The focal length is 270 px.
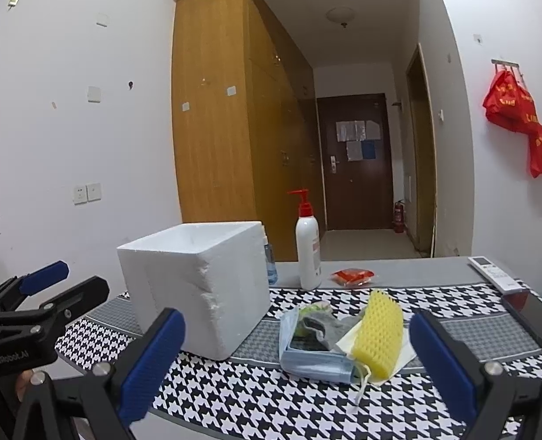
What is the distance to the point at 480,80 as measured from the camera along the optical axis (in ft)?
3.154

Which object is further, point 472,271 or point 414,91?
point 414,91

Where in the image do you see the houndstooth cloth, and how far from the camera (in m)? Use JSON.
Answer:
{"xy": [296, 413], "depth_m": 0.229}

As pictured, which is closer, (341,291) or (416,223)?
(341,291)

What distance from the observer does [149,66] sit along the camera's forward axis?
146.7 centimetres

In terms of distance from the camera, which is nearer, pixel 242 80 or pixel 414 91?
pixel 242 80

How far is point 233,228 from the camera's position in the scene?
18.16 inches

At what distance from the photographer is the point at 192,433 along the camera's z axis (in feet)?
0.676

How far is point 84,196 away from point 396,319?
1.389 metres

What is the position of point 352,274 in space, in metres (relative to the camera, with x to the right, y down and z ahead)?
(0.164, 0.111, 0.522)

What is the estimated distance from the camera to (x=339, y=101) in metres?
3.681

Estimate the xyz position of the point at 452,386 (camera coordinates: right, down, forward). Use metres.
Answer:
(0.057, 0.054, 0.059)

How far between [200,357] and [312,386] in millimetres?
170

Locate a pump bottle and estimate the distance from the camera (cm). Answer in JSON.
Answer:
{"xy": [309, 251], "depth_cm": 51.3}

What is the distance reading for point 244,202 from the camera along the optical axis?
1.682 meters

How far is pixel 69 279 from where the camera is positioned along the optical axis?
99.2 centimetres

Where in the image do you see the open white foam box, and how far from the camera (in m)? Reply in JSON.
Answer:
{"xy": [199, 280], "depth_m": 0.310}

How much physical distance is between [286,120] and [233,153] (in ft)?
3.037

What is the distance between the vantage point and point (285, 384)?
0.911 ft

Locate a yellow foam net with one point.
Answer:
(378, 331)

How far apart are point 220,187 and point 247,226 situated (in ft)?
4.393
